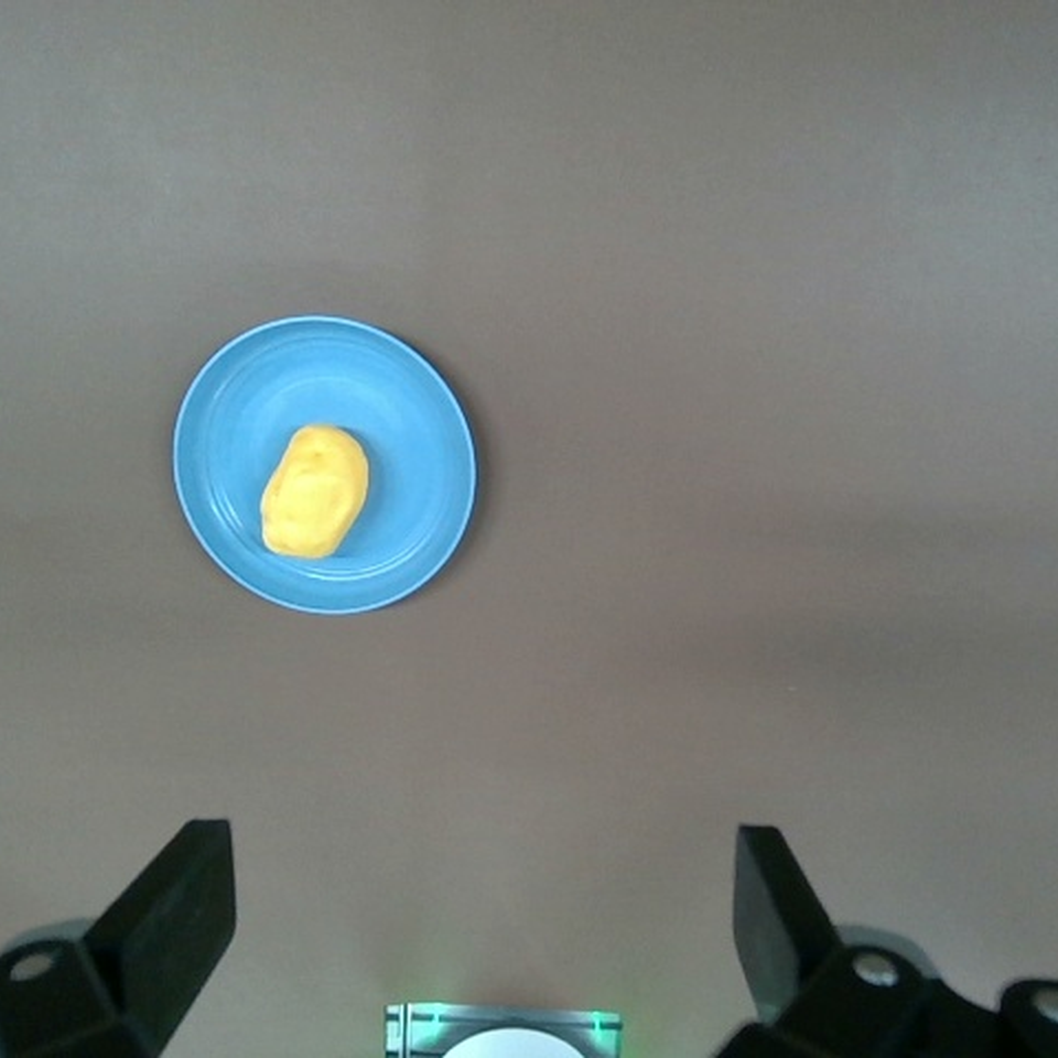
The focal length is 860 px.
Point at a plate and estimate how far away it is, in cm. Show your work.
Position in the image: (296, 373)
Edges: (175, 466), (474, 466)
Span in the image = 474 - 175 = 299 px
True span: about 20.1 cm
Depth = focal length * true span / span in the image = 860 * 20.1 / 299 = 57.8 cm
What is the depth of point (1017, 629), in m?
0.615
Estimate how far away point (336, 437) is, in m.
0.555
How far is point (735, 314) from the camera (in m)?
0.559
